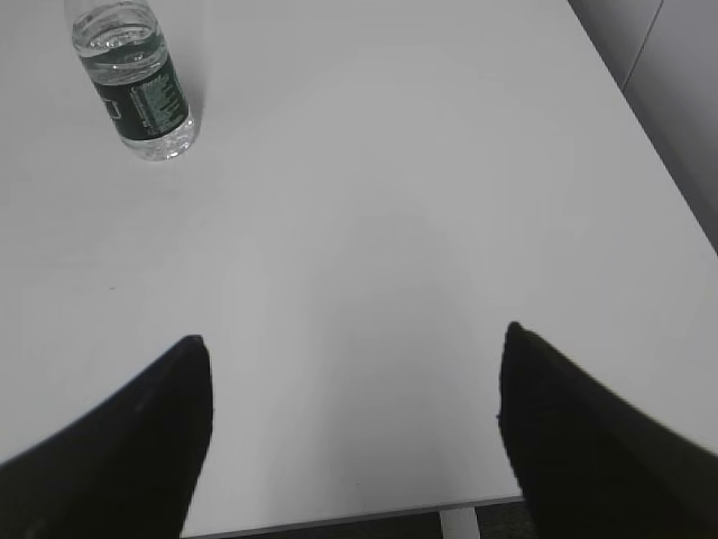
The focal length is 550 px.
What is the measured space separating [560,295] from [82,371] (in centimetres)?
32.0

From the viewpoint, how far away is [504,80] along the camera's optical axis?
51.1 centimetres

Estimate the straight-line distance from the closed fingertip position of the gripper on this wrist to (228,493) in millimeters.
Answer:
234

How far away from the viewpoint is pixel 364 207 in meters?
0.428

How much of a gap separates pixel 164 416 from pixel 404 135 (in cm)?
40.6

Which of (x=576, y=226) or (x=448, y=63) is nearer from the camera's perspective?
(x=576, y=226)

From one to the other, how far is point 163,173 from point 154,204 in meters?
0.033

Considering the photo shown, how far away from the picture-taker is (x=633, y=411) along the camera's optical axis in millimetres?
86

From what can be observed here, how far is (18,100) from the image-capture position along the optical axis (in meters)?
0.507

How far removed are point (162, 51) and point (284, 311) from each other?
210 mm

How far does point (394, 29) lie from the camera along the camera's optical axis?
55.9 centimetres

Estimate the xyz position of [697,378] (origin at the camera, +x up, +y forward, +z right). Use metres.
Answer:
(-0.081, 0.344, 0.208)

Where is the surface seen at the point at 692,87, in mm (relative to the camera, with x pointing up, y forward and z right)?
(133, 456, 272)

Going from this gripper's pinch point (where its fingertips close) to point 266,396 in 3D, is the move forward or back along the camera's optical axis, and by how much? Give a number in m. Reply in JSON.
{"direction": "forward", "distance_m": 0.222}

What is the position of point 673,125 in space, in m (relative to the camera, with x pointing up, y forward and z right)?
(0.108, 0.485, 0.272)

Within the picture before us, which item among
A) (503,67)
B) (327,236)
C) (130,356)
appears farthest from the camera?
(503,67)

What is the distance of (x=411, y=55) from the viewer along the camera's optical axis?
21.04 inches

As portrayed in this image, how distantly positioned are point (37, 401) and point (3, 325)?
0.067 meters

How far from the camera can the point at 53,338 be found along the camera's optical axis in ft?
1.212

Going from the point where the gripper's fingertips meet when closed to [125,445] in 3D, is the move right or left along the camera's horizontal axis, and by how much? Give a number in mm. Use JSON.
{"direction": "left", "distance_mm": 32}

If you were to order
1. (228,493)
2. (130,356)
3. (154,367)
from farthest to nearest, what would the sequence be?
(130,356) > (228,493) > (154,367)

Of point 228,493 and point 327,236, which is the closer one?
point 228,493

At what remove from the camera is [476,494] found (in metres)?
0.309

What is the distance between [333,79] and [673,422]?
38.5cm

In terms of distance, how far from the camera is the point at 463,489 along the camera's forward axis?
1.020ft

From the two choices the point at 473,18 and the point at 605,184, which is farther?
the point at 473,18

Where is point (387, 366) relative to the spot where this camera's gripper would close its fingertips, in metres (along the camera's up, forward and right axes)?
(-0.050, 0.231, 0.018)
